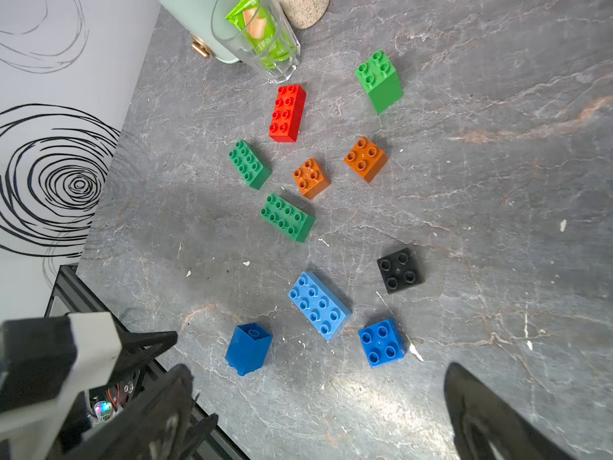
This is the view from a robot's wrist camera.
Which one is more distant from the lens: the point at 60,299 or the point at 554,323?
the point at 60,299
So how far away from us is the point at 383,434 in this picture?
23.3 centimetres
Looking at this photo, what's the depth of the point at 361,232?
27.3 centimetres
